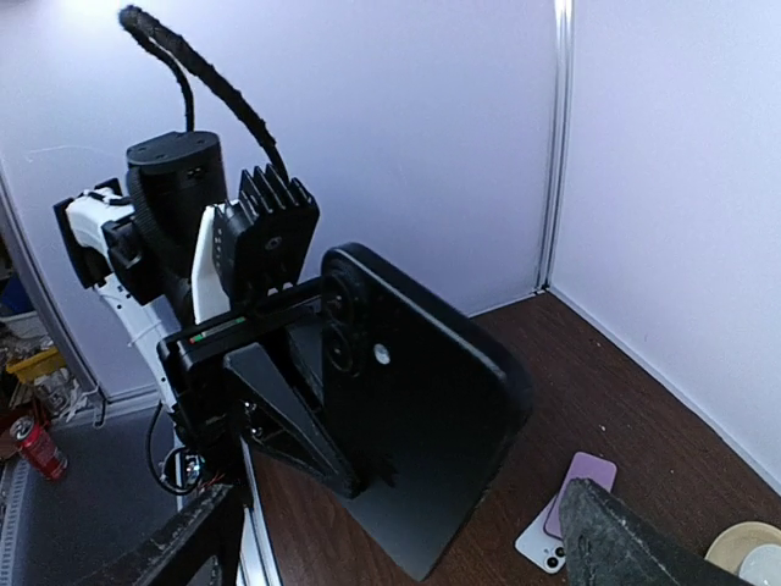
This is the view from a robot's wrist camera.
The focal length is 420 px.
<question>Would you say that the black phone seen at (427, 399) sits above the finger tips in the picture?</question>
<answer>Yes.</answer>
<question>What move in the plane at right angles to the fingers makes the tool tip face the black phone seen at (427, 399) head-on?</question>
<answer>Right 0.2 inches, up 0.8 inches.</answer>
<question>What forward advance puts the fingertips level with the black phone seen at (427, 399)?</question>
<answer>About 0.8 inches.</answer>
